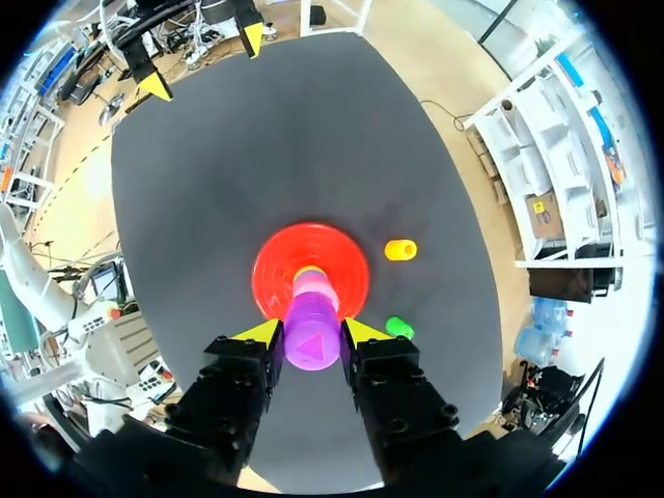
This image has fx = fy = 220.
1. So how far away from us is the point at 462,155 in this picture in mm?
Estimated at 1169 mm.
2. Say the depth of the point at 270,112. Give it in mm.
Somewhere near 338 mm.
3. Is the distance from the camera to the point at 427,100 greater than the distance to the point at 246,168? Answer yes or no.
yes
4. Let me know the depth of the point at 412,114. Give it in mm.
It's about 362 mm away.
